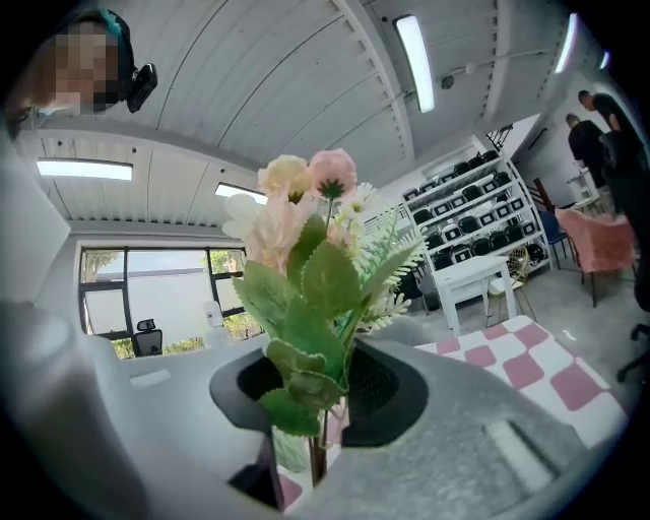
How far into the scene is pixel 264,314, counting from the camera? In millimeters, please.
82 millimeters, roughly.
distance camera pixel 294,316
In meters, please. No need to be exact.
It's roughly 0.08 meters from the lens.
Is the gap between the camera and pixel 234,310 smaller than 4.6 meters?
Yes
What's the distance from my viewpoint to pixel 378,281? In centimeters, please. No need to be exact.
The camera is 9 centimeters from pixel 378,281.
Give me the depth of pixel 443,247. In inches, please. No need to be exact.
The camera is 75 inches from pixel 443,247.
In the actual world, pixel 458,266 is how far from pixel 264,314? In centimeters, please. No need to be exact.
198 centimeters
